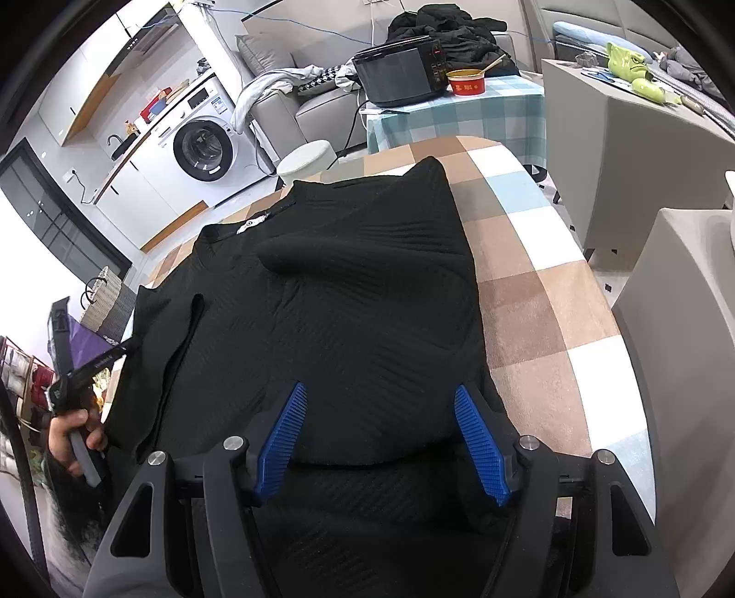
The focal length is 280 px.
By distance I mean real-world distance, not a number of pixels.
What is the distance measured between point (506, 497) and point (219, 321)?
0.972ft

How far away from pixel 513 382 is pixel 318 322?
14.6cm

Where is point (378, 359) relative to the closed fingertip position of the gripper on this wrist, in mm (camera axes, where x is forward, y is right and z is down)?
(42, -1, -11)

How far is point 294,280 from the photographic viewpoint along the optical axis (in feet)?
0.81

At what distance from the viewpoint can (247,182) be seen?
170.1cm

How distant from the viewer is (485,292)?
0.611 feet

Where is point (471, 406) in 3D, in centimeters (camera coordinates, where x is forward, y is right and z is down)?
(10.0, 3.6, 3.4)

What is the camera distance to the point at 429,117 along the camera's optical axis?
2.174ft

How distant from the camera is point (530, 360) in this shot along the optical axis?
0.497 feet

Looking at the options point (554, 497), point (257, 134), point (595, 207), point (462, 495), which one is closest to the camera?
point (554, 497)

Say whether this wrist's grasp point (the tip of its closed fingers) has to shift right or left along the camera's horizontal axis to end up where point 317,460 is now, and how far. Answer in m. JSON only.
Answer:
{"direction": "left", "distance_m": 0.038}

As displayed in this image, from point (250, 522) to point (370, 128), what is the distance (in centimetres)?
93.8

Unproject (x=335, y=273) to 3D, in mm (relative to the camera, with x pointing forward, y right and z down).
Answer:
(215, -34, -35)

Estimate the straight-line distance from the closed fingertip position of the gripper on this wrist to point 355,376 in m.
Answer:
0.05

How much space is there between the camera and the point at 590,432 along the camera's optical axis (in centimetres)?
11.6

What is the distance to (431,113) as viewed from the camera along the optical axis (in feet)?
2.15

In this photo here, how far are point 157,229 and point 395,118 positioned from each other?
2.57 m

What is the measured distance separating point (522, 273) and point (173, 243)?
2.63m

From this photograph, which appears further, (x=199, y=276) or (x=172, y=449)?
(x=199, y=276)

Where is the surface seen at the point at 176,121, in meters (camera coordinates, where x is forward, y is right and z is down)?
(1.158, -1.360, -1.316)

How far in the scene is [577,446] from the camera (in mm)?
115

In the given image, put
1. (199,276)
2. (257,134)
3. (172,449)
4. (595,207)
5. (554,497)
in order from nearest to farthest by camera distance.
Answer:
(554,497), (172,449), (199,276), (595,207), (257,134)

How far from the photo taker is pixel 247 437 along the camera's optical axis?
0.08m

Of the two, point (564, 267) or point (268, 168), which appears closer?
point (564, 267)

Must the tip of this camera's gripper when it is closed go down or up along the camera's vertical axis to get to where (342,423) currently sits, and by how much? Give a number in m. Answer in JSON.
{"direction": "down", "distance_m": 0.028}

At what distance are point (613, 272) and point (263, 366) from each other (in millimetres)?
816

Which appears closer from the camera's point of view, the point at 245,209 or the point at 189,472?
the point at 189,472
